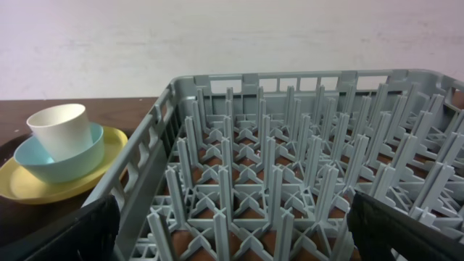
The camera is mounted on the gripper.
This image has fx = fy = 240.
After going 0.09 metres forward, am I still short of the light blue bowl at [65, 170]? Yes
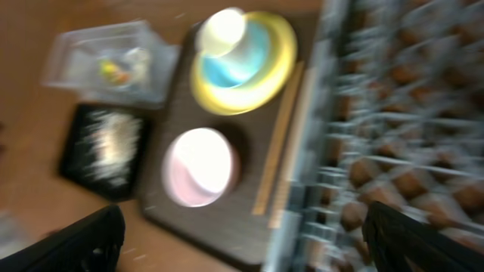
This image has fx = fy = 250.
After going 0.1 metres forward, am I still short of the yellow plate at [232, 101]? Yes
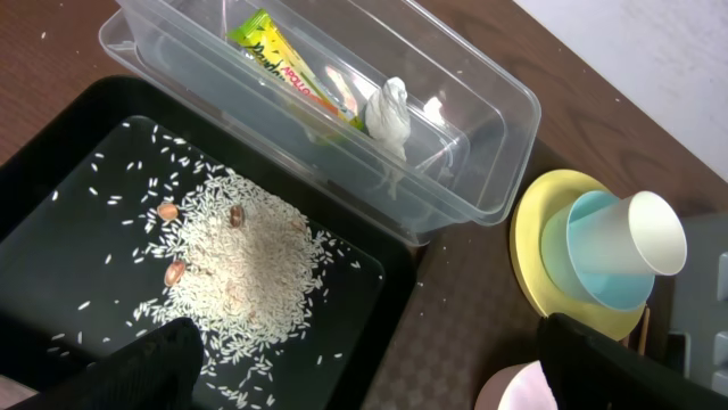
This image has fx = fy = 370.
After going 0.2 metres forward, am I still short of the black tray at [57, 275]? No
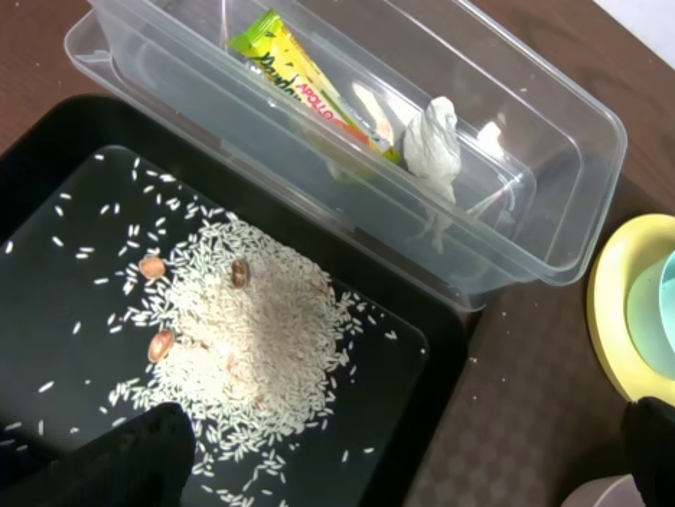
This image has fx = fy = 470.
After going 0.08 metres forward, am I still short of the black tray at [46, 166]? Yes
